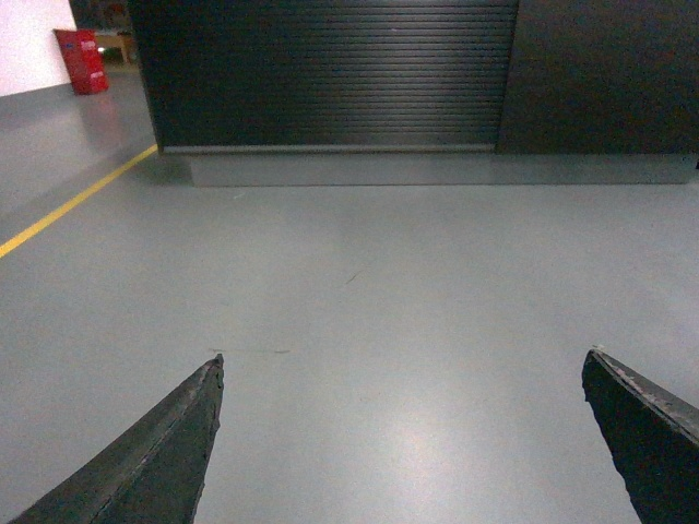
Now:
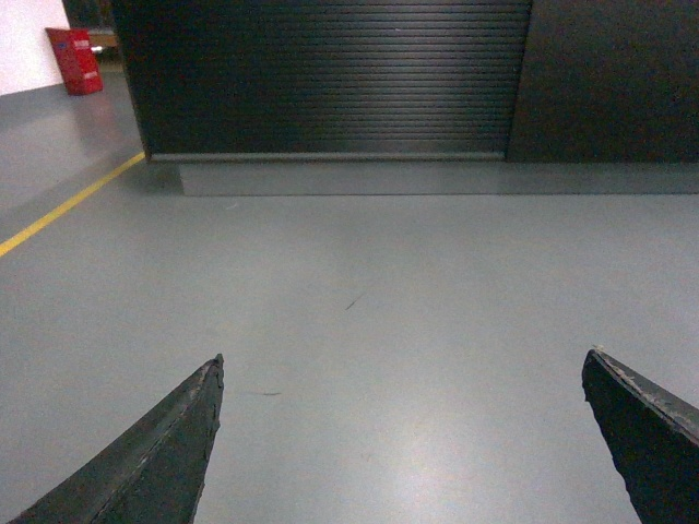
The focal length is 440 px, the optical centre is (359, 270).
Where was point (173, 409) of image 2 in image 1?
on the gripper
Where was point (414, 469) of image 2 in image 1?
[411, 439]
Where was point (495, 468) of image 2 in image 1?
[486, 437]
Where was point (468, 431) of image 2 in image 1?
[461, 404]
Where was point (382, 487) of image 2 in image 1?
[381, 454]
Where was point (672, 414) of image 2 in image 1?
on the gripper
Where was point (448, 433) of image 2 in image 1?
[443, 407]
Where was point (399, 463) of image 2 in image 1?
[396, 433]
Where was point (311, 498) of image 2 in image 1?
[315, 463]
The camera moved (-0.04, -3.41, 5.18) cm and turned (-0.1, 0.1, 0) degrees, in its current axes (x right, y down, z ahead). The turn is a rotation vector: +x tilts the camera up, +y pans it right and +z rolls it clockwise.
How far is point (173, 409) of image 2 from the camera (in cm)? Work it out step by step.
Same point in image 1: it moves with the camera, so can't triangulate
Estimated depth: about 8.1 cm
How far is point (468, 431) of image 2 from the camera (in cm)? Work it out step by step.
Same point in image 1: (461, 404)
Lens distortion: small
Corrected for the turn = (461, 404) rotated by (0.1, -0.1, 0) degrees = (460, 403)
Shift in y = 403 - 431 = -28 px
Pixels from centre = 403 - 270 = 133 px
Depth = (focal length * move down - pixels from centre * move ahead) / shift = (440 * (-3.41) - 133 * 5.18) / (-28) = (-1500.4 - 688.94) / (-28) = -2189.34 / (-28) = 78.2 cm
